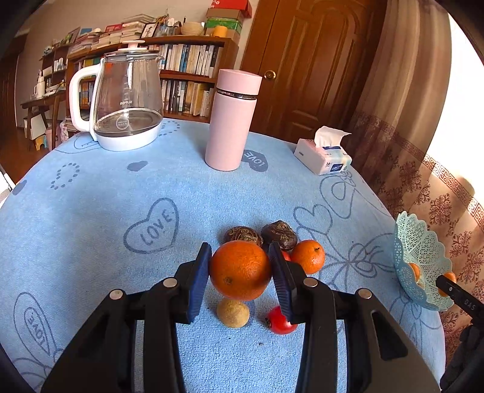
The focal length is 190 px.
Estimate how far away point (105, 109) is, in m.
0.238
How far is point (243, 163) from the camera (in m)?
0.337
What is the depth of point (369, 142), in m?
0.752
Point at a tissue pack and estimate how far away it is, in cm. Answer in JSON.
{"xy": [325, 154], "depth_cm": 36.0}
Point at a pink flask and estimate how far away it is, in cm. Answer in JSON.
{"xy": [233, 120], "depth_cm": 25.2}
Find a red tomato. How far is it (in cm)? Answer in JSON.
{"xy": [279, 320], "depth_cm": 12.5}
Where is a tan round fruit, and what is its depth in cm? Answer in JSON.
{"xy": [233, 313], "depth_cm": 12.3}
